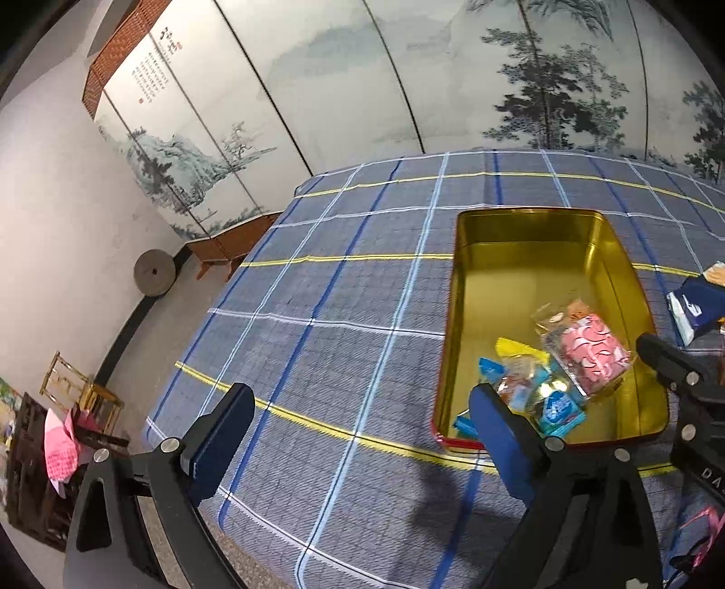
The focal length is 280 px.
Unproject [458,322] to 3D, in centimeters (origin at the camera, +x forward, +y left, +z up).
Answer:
(24.4, -8.8, -1.3)

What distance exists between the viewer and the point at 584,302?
0.683 feet

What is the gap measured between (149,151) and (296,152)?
1047 mm

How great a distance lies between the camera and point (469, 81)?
646 millimetres

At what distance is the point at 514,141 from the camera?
751mm

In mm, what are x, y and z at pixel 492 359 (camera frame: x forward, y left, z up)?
(217, -112, -44)

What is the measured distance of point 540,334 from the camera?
0.212 m

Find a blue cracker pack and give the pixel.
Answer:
(697,304)

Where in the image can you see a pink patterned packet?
(589, 348)

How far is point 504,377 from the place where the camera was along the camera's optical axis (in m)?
0.165

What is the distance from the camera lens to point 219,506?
0.203 m

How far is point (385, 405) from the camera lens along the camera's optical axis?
225 millimetres

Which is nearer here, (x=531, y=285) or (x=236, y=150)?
(x=531, y=285)

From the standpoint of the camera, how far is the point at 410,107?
81.5cm

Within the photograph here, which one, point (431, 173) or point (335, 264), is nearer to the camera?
point (335, 264)

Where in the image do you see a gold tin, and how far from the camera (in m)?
[534,253], 0.266 m

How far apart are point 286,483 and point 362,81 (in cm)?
111.9

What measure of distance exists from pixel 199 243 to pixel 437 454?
7.066 feet

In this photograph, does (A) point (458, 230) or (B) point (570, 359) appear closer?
(B) point (570, 359)

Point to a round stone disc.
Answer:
[154,273]

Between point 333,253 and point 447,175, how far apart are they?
254mm
